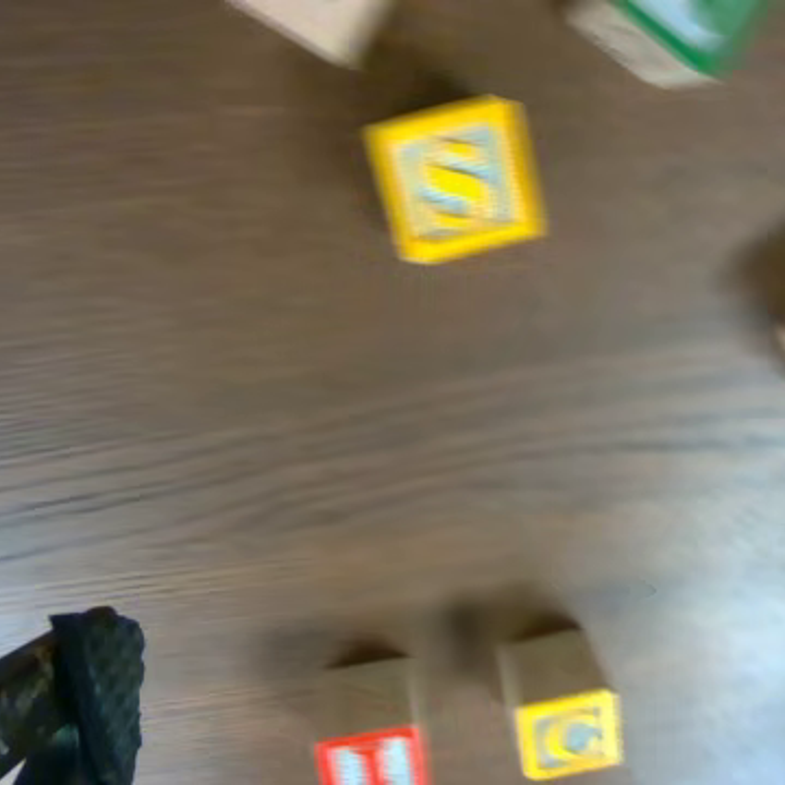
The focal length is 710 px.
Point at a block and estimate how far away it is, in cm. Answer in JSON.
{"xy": [452, 151], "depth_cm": 15.6}
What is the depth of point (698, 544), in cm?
23.7
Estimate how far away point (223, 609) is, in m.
0.220
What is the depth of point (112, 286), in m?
0.184
